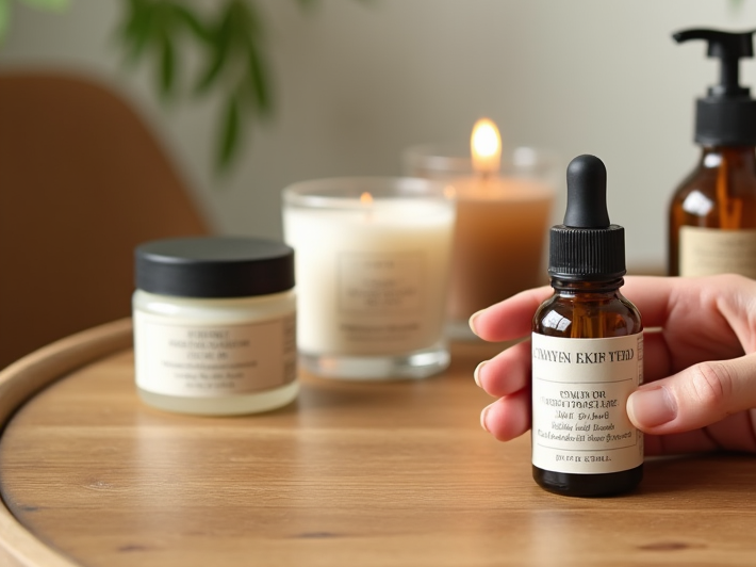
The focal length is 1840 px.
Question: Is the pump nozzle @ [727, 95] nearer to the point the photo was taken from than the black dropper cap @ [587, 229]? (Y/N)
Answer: N

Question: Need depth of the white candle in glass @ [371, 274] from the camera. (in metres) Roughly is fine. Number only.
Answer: 0.73

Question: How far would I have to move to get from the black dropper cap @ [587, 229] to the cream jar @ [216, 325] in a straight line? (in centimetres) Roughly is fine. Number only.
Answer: 16

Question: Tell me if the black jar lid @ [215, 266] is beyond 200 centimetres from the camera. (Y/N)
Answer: N

